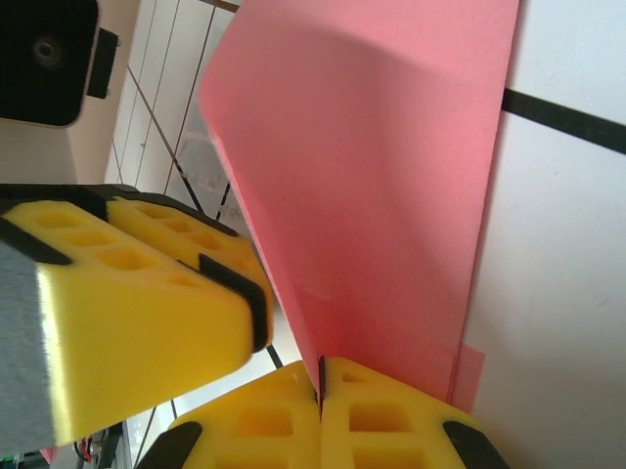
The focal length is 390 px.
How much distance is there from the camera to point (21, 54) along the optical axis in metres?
0.105

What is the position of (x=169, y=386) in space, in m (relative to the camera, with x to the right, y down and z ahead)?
(-0.028, 0.029, 0.076)

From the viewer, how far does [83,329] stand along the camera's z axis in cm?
6.9

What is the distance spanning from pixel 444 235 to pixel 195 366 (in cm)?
5.8

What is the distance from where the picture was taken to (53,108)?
11.6 centimetres

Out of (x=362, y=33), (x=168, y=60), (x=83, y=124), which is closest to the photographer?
(x=362, y=33)

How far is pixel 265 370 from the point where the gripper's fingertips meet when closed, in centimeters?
5.1

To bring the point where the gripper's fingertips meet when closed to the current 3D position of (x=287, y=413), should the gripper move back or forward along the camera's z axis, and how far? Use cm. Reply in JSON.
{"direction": "back", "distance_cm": 2.3}

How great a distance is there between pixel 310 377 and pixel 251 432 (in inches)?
0.59

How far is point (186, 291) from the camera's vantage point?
0.247 ft

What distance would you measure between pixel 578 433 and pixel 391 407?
0.096ft

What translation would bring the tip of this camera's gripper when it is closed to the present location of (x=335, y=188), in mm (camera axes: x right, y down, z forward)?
(5, -49, 17)

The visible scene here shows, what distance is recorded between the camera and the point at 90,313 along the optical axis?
0.069 m

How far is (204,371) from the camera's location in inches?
3.07

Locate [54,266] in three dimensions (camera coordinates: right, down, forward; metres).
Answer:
(-0.046, 0.005, 0.069)

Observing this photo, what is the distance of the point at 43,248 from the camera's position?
0.075 metres

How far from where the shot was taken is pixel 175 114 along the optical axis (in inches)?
10.76

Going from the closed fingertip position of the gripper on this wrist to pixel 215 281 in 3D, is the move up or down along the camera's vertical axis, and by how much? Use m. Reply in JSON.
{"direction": "up", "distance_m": 0.025}

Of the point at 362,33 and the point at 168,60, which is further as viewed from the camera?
the point at 168,60

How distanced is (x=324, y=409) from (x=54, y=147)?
11.4cm

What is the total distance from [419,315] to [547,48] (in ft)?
0.189

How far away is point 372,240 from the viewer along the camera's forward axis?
3.86 inches

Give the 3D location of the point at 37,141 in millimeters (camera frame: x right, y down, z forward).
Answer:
(-83, -29, 115)

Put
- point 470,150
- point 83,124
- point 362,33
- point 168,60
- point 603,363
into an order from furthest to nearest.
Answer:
1. point 83,124
2. point 168,60
3. point 362,33
4. point 470,150
5. point 603,363

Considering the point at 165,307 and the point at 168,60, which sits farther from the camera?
the point at 168,60

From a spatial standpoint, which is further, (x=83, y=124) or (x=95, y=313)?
(x=83, y=124)
